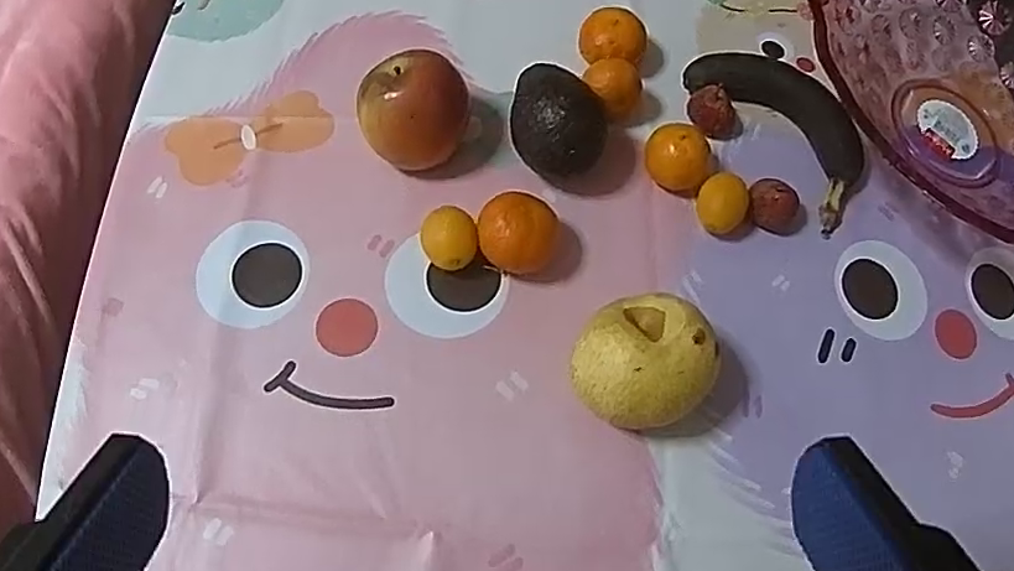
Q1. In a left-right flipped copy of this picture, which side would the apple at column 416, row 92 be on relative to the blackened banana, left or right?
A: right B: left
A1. A: right

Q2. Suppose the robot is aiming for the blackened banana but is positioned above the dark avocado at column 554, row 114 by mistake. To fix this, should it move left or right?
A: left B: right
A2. B: right

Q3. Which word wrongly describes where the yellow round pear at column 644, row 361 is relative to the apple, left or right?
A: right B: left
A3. B: left

